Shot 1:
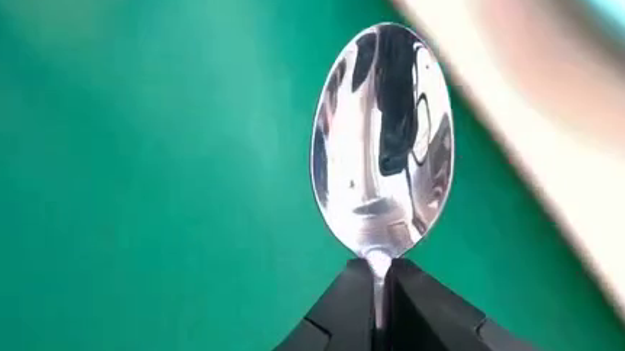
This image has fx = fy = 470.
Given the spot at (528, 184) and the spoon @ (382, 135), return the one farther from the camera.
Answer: the spot at (528, 184)
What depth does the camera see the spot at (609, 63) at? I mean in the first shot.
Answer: approx. 20.8 centimeters
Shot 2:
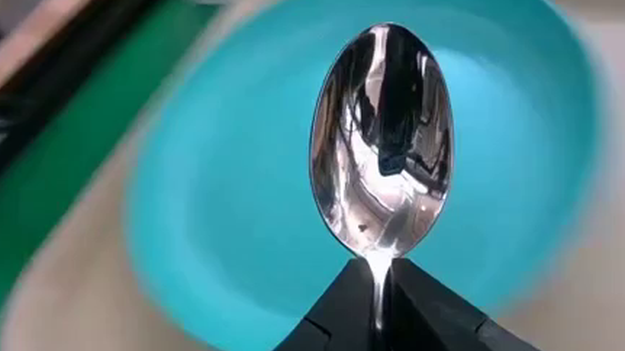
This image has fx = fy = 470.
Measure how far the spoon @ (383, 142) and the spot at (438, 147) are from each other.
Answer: approx. 1.3 centimeters
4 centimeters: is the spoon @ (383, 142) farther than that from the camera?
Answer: yes
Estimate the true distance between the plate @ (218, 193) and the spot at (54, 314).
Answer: approx. 11.5 centimeters
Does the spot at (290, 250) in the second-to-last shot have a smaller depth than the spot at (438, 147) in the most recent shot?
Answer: no
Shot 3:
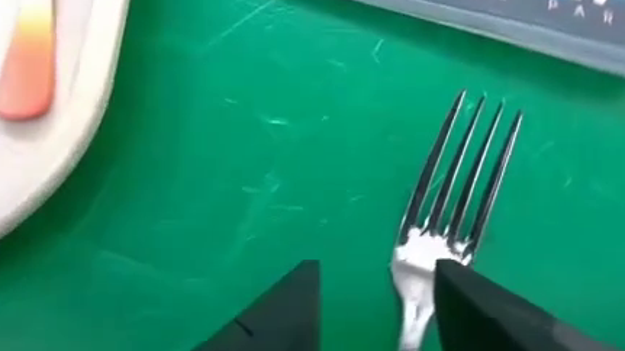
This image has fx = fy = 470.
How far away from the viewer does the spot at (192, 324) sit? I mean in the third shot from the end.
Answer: approx. 21.3 centimeters
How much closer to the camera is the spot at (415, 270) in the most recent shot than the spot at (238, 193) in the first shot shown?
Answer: 8.9 centimeters
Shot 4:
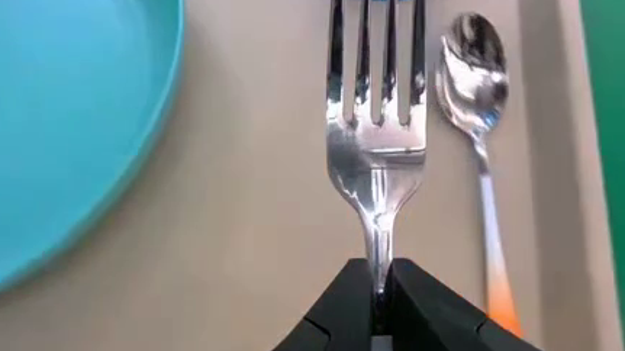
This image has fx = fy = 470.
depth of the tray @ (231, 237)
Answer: approx. 21.7 centimeters
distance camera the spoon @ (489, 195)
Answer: approx. 20.2 centimeters
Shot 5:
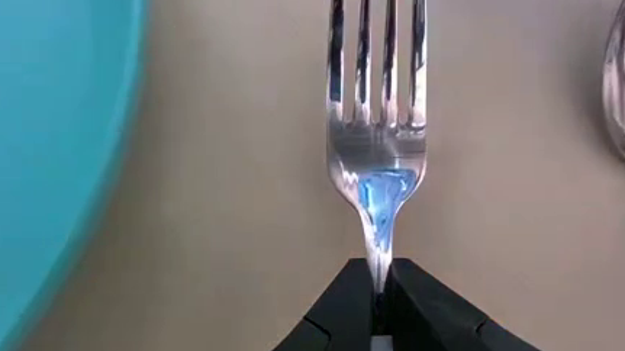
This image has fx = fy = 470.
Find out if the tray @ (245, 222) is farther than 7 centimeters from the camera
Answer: yes
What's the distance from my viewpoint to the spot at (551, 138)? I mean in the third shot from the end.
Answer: approx. 16.6 centimeters
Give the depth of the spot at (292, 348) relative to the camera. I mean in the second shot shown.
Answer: approx. 6.5 centimeters
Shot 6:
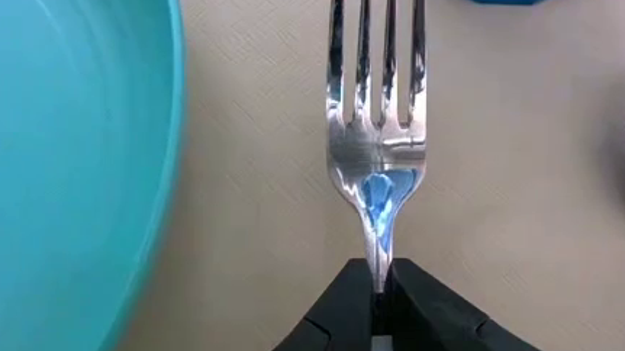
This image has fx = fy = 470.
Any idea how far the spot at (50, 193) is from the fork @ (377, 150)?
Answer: approx. 9.3 centimeters
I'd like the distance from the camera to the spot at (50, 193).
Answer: approx. 13.6 centimeters
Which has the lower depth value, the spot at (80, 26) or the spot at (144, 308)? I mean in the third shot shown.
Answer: the spot at (144, 308)
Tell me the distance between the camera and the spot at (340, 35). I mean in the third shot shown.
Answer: approx. 17.9 centimeters
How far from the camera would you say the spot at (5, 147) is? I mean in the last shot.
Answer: approx. 14.2 centimeters
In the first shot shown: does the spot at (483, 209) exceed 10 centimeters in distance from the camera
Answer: yes
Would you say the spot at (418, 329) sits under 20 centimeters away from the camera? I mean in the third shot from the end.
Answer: yes
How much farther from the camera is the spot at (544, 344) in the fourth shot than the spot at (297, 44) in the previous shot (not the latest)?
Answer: 4.7 centimeters
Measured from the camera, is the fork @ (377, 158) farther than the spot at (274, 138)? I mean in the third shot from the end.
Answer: no
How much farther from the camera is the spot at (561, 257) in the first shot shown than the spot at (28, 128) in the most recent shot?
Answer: 4.2 centimeters
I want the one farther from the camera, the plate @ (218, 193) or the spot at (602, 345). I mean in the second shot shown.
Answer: the plate @ (218, 193)
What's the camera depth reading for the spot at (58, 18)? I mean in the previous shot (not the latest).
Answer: approx. 13.8 centimeters
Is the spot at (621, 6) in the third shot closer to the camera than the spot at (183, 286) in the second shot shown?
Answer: yes
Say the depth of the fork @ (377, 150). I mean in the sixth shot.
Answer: approx. 10.8 centimeters
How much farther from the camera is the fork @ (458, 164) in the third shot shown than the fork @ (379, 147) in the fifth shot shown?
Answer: 5.3 centimeters
